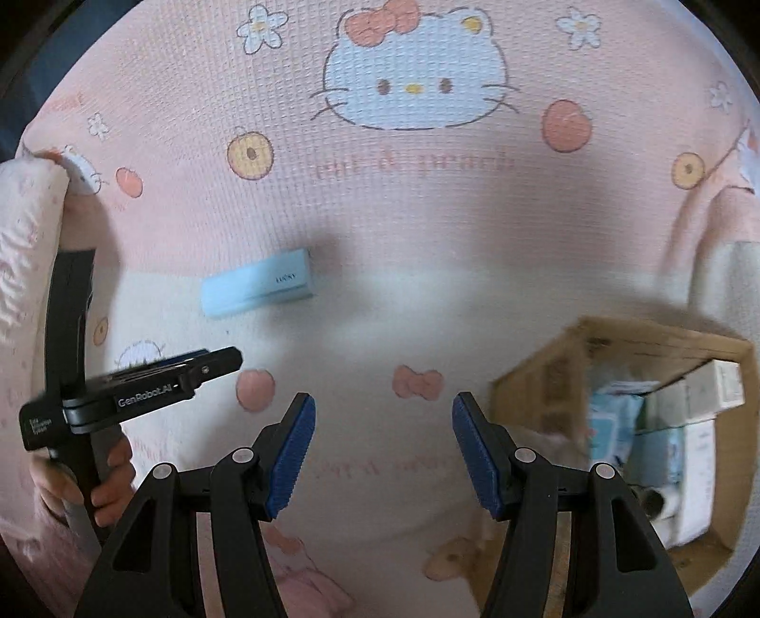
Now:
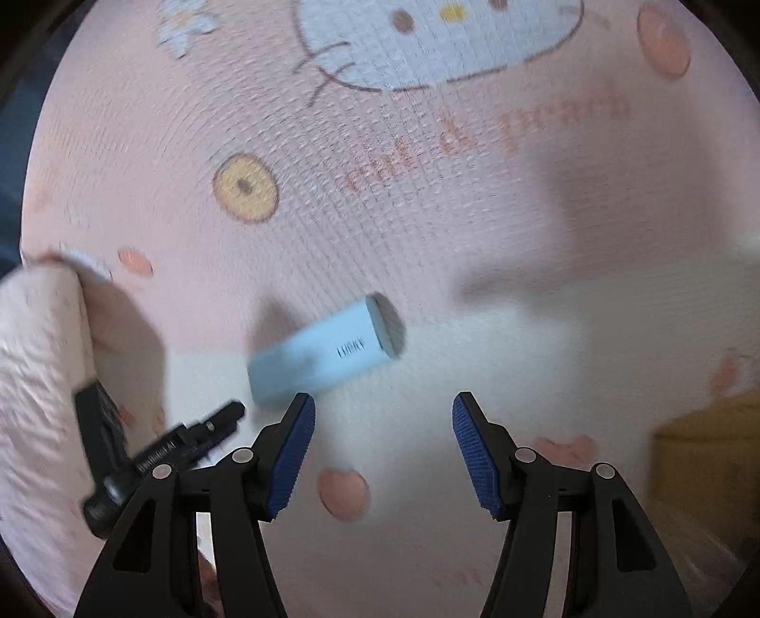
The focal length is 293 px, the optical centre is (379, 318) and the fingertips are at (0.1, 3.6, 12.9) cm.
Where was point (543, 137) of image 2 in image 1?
[444, 174]
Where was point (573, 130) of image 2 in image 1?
[467, 173]
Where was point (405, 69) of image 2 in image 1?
[373, 116]
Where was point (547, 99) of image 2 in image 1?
[452, 152]
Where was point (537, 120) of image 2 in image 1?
[442, 163]
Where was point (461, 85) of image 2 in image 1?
[402, 133]
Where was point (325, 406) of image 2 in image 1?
[255, 321]
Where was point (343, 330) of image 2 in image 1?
[283, 268]
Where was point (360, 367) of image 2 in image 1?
[288, 296]
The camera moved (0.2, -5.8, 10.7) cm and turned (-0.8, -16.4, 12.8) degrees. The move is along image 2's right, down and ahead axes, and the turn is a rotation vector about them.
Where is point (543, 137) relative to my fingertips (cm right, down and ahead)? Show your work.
In image 1: (444, 174)
Lens distortion: too large to triangulate
Depth ≈ 13.1 cm
Right of the camera ≈ 10.0 cm
Down from the camera ≈ -11.0 cm
From the fingertips = (right, down, depth) − fingertips = (10.0, -11.0, 13.1) − (0.1, 3.6, 12.9) = (9.9, -14.6, 0.2) cm
Would closing now pinch that exact spot? no
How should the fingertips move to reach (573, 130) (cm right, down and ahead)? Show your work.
In image 1: (467, 173)
Lens distortion: too large to triangulate
Depth ≈ 12.1 cm
Right of the camera ≈ 11.9 cm
Down from the camera ≈ -11.5 cm
From the fingertips = (right, down, depth) − fingertips = (11.9, -11.5, 12.1) − (0.1, 3.6, 12.9) = (11.8, -15.1, -0.8) cm
Would closing now pinch that exact spot? no
